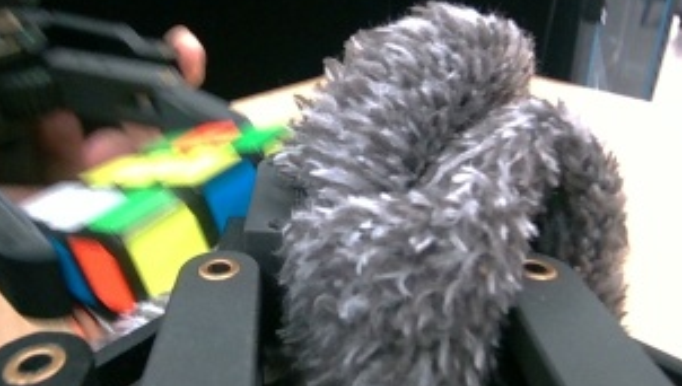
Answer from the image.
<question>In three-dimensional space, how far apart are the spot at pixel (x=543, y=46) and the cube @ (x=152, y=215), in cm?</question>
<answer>153.5 centimeters.</answer>
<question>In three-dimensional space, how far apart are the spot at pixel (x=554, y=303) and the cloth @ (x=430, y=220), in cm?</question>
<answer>2.1 centimeters.</answer>
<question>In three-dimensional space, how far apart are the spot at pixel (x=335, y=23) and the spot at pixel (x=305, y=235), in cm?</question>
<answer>135.9 centimeters.</answer>
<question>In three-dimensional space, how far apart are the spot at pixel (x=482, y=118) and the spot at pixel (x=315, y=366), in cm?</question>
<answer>4.5 centimeters.</answer>
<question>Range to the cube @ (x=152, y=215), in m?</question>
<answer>0.087 meters.</answer>
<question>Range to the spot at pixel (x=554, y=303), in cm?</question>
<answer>7.0 centimeters.</answer>
